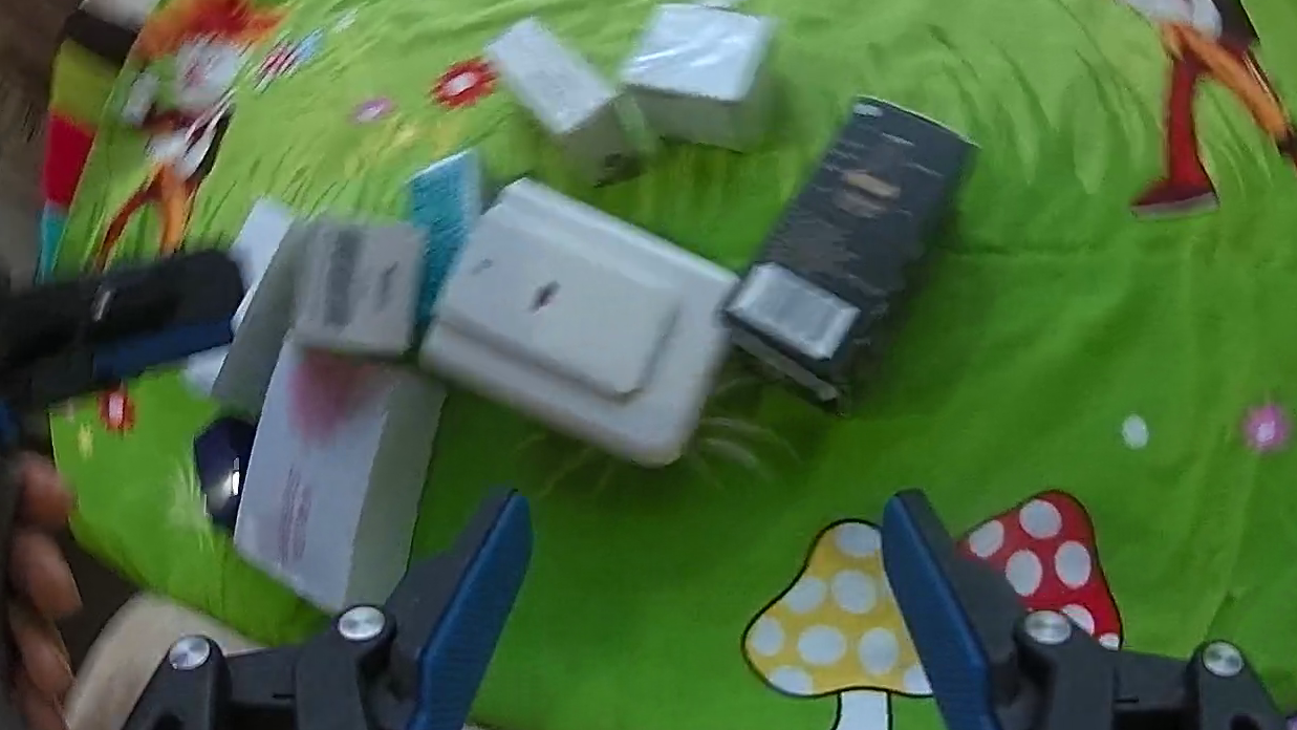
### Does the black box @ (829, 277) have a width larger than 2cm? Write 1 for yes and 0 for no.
1

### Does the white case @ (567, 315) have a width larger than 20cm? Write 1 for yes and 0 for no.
0

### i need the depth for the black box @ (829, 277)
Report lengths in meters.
0.164m

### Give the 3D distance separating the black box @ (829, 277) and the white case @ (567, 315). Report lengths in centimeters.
7.3cm

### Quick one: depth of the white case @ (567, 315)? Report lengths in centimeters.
17.9cm

